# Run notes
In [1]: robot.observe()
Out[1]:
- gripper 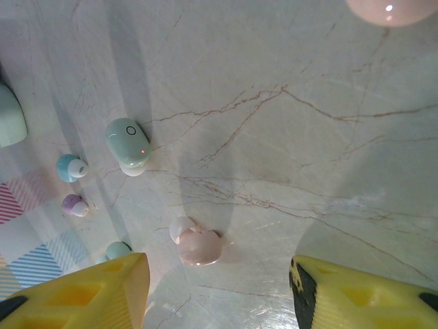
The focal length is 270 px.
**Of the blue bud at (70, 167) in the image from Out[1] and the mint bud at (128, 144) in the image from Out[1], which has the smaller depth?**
The mint bud is closest.

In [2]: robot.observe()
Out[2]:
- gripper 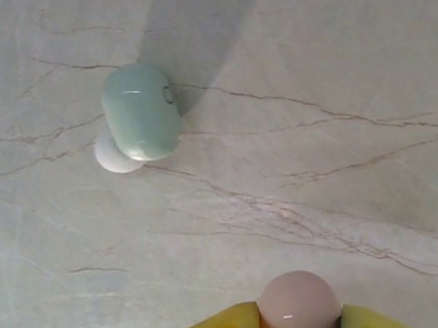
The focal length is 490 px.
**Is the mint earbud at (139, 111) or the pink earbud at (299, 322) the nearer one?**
Looks like the pink earbud.

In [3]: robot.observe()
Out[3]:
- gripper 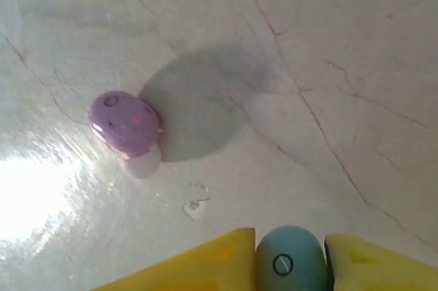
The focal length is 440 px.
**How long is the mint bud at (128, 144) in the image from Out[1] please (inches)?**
It measures roughly 1.0 inches.

